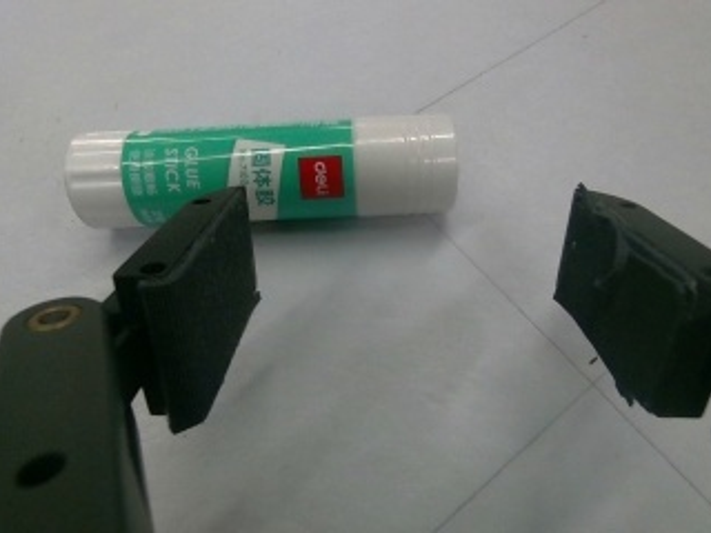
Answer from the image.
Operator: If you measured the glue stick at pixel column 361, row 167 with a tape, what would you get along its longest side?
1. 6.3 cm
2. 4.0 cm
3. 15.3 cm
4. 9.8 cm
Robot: 4.
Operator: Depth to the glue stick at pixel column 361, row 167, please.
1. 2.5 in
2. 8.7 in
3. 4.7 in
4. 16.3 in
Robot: 3.
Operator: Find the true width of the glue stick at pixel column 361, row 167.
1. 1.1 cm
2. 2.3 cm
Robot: 2.
